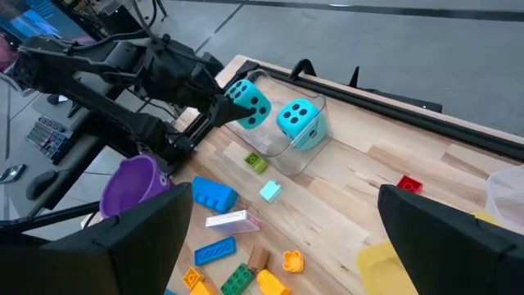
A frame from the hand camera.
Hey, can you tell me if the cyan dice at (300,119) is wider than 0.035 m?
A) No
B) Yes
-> B)
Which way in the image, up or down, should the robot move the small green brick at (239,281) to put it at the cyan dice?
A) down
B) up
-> B)
